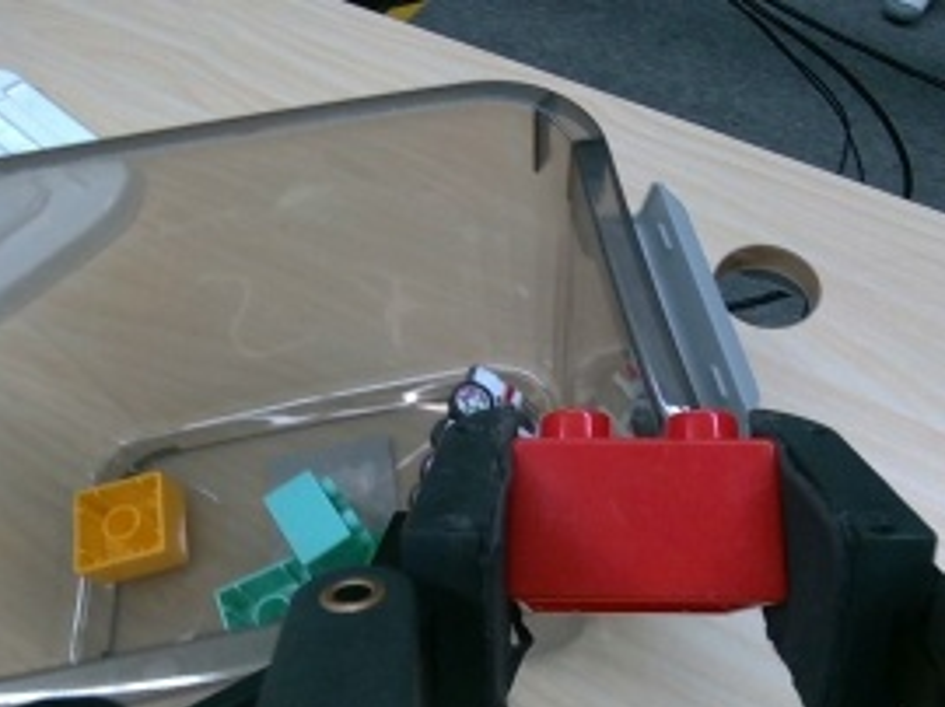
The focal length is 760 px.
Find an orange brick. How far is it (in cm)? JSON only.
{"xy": [131, 523], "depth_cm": 28.2}
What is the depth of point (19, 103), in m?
0.418
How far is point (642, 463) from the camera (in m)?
0.090
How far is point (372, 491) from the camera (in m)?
0.304
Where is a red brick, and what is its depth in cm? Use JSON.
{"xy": [642, 519], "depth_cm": 8.8}
